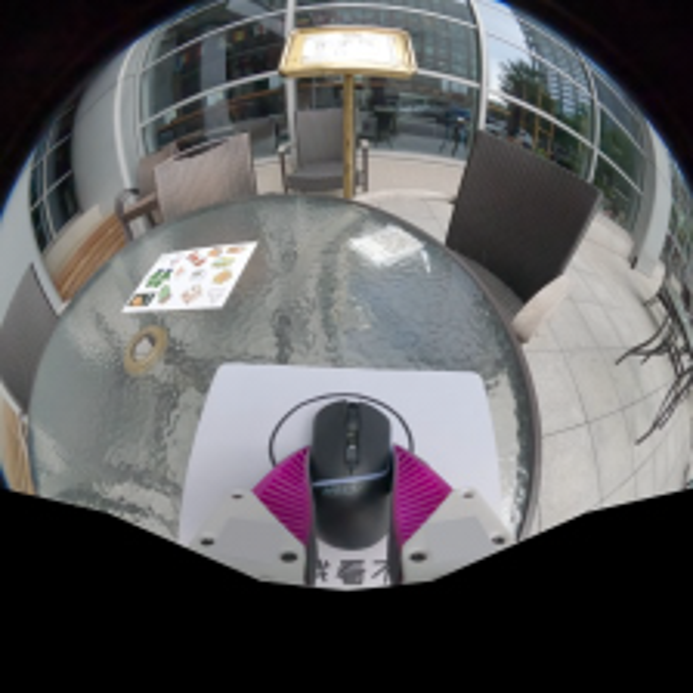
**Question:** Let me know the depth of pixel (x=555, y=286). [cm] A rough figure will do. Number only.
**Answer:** 48

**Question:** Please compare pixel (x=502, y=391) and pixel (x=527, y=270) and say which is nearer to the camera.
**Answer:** pixel (x=502, y=391)

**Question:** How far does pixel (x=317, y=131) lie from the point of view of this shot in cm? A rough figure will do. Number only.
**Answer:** 167

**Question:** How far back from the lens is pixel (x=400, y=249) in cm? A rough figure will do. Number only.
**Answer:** 38

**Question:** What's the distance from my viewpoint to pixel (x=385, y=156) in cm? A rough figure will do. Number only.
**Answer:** 206

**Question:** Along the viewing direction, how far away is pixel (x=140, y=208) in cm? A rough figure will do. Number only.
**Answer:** 164

